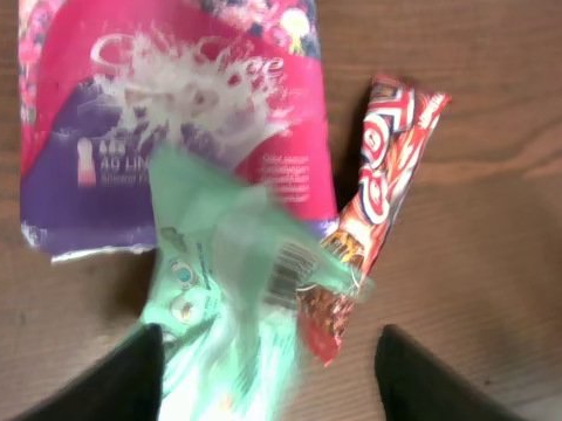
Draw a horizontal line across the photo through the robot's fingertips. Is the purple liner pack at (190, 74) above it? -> yes
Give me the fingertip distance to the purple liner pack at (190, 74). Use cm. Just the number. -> 11.0
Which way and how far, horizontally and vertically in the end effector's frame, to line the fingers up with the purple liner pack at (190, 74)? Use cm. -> 3.0 left, then 5.5 up
